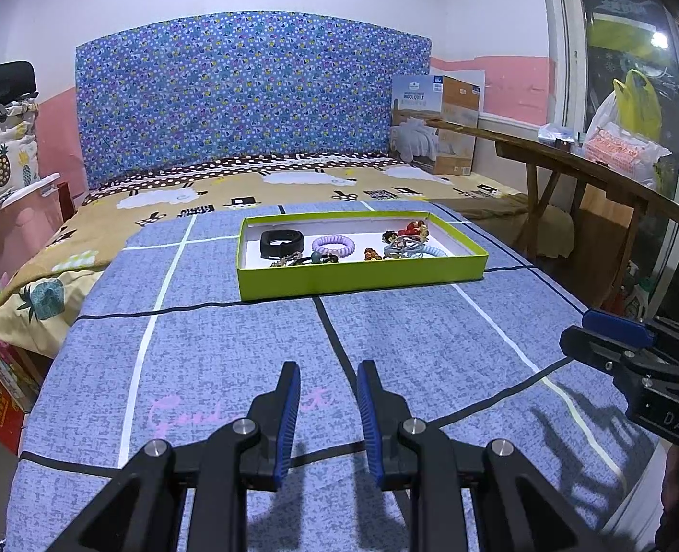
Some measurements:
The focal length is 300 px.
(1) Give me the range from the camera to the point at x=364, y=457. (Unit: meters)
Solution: 0.141
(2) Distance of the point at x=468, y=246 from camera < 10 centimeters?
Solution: Nope.
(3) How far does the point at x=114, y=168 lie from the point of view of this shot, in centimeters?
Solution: 107.8
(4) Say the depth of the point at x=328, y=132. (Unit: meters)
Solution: 1.461
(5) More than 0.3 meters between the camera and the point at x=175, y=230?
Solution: Yep.
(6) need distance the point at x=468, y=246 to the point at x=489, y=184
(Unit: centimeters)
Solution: 112.5
